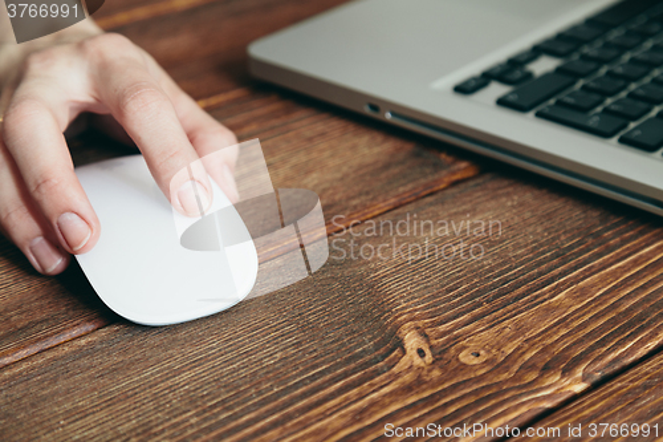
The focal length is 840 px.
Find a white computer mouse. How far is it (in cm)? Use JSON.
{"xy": [159, 248], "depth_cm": 29.7}
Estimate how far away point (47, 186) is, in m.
0.308
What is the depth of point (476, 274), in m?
0.306
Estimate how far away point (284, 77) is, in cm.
42.5
